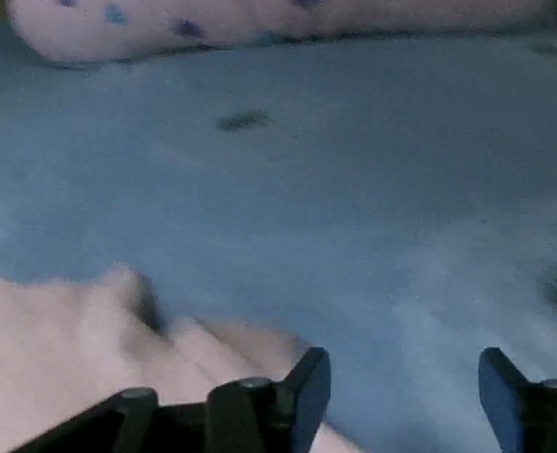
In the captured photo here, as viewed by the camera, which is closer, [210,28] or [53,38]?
[210,28]

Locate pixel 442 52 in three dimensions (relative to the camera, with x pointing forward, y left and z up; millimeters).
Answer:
(596, -188, 209)

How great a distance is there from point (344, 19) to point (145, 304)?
0.490 m

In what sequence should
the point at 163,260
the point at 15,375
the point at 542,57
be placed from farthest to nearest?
the point at 542,57
the point at 163,260
the point at 15,375

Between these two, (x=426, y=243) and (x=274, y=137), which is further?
(x=274, y=137)

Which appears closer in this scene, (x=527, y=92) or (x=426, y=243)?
(x=426, y=243)

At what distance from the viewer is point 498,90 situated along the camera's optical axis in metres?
0.478

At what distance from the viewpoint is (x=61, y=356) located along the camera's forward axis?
28.9 centimetres

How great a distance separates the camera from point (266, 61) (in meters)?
0.678

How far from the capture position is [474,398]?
0.215m

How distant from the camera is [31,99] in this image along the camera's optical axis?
0.815 m

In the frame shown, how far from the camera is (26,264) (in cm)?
39.9

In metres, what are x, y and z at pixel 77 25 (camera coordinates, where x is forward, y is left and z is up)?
(0.783, 0.335, 0.314)

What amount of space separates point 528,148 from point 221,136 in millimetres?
285

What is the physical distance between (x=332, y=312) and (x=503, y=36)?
0.507 m

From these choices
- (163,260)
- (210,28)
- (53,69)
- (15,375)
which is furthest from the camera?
(53,69)

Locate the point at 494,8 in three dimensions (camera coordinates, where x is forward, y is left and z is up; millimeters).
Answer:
(586, -253, 272)

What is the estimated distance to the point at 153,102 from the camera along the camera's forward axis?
0.642m

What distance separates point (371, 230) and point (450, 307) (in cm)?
8.7

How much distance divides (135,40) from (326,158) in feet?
1.604

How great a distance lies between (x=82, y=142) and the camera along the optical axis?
0.586 metres

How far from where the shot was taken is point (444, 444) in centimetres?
20.0

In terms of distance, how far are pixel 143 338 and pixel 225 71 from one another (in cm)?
49.2
